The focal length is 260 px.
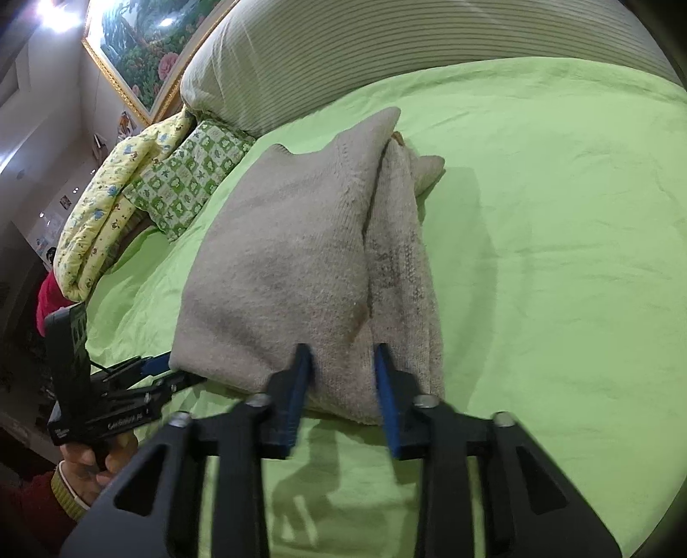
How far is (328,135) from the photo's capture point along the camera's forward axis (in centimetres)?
39.8

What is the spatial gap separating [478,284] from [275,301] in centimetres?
12.7

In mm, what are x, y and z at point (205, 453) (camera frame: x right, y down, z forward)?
(-44, 56, 65)

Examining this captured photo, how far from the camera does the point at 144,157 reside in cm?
53.4

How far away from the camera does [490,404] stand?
109mm

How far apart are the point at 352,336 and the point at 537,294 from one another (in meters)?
0.113

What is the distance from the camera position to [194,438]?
6.4 cm

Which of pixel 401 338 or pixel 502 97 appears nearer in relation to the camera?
pixel 401 338

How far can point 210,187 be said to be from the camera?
23.51 inches

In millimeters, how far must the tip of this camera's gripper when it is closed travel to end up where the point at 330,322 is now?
18

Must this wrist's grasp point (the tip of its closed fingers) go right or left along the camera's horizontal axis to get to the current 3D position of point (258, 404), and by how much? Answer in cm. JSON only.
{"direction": "left", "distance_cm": 2.8}

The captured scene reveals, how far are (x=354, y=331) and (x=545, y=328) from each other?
0.109m

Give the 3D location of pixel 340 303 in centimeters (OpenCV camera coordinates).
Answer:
(0.0, 1.0, 13.3)

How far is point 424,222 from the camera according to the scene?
20.7cm

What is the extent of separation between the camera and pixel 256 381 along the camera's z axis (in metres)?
0.147

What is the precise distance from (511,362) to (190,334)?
22.8 cm

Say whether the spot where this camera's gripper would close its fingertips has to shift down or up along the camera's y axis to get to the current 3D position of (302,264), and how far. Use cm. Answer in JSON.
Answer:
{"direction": "up", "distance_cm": 4.7}

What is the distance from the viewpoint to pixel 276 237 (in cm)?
16.2

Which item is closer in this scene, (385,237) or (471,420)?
(471,420)

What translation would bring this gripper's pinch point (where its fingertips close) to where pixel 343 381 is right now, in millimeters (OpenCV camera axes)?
(1, 12, -3)

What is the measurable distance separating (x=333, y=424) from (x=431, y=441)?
0.094 m

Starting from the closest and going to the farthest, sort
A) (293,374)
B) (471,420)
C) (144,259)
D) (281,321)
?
(471,420) → (293,374) → (281,321) → (144,259)

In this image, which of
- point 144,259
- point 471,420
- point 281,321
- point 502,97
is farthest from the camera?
point 144,259

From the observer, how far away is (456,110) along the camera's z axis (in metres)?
0.262

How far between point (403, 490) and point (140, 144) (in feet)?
2.836

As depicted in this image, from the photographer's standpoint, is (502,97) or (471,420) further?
(502,97)

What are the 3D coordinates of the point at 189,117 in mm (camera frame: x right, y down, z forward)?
(-465, -514, 593)
